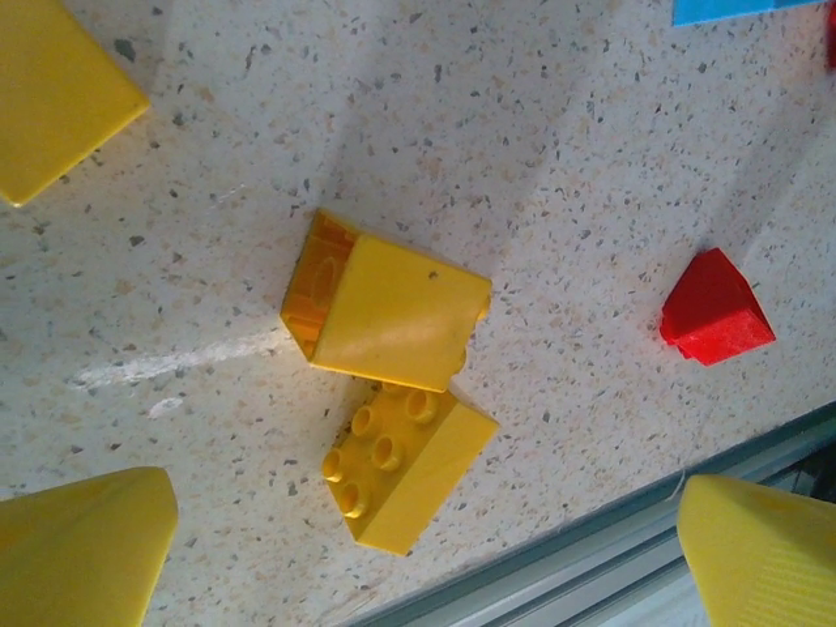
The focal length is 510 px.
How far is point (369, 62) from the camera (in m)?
0.126
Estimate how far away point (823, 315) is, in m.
0.275
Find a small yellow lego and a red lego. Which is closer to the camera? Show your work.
Small yellow lego: pixel (413, 443), depth ≈ 13.7 cm
Red lego: pixel (712, 316), depth ≈ 19.4 cm
Compare the depths: 13.7 < 19.4
Answer: small yellow lego
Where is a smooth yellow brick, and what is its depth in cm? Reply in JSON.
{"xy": [68, 98], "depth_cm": 9.0}
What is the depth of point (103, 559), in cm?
7.5
